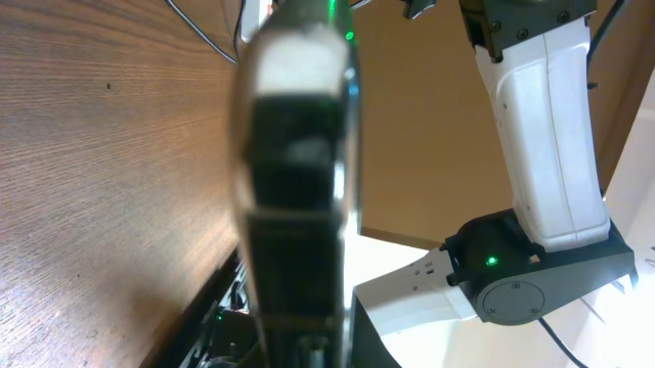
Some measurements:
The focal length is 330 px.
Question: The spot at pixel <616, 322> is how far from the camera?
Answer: Roughly 2.456 metres.

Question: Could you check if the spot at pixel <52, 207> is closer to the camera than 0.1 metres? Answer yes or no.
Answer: No.

